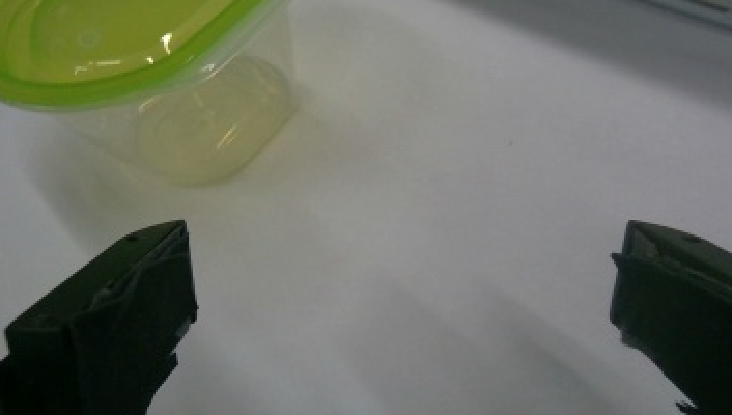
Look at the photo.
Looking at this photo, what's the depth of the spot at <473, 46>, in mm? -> 190mm
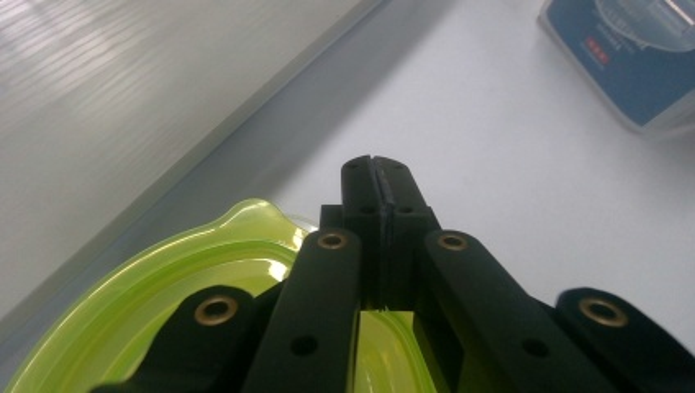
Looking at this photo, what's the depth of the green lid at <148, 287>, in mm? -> 128mm
